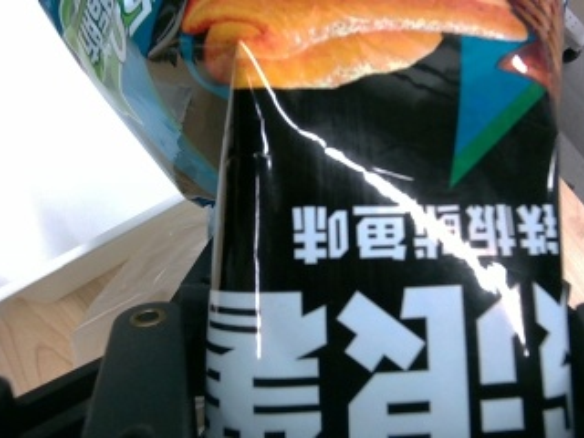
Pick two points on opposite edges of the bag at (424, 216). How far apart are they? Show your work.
True size ~ 5.4 cm
Endpoints: (218, 222), (557, 213)
Size in the image = sqrt((557 - 218)**2 + (222 - 213)**2) = 339 px
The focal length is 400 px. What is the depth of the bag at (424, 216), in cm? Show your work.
Distance from the camera = focal length * true size / size in the image = 400 * 5.4 / 339 = 6.4 cm
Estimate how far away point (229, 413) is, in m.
0.06
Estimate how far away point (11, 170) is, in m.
0.25
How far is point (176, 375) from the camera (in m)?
0.06
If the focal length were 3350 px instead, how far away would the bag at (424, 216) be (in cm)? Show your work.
Distance from the camera = focal length * true size / size in the image = 3350 * 5.4 / 339 = 53.4 cm
